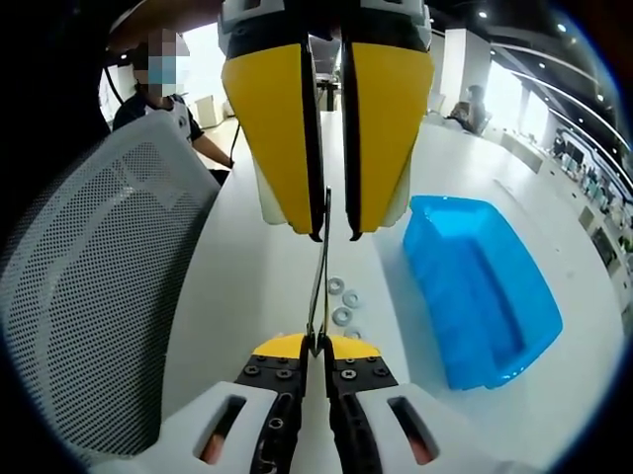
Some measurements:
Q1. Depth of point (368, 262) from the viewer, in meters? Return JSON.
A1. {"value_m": 0.187}

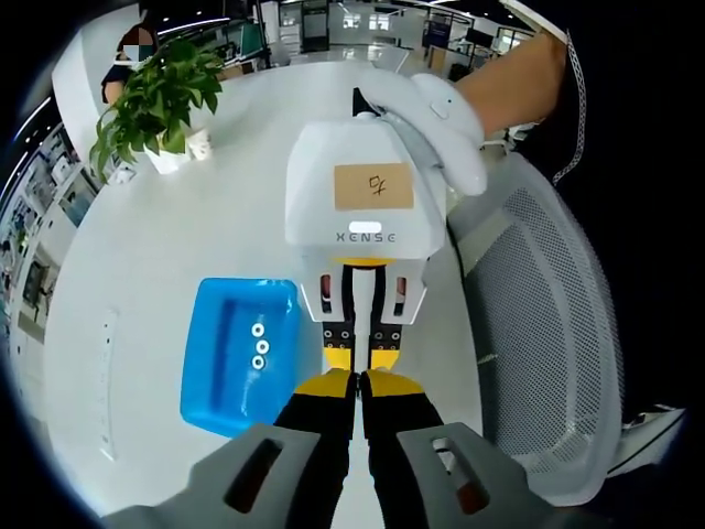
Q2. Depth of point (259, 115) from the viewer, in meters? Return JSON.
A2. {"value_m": 0.568}

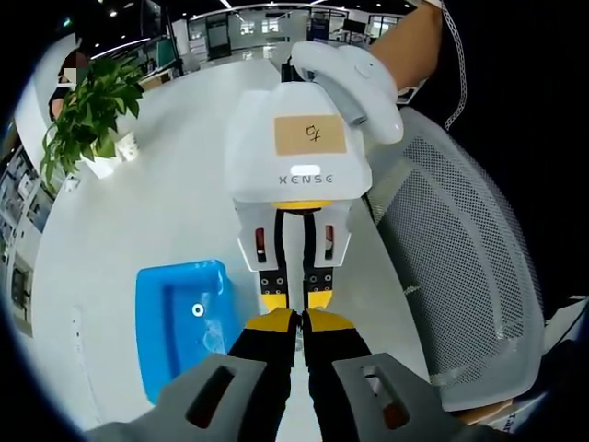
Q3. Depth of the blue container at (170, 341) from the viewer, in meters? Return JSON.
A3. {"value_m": 0.171}

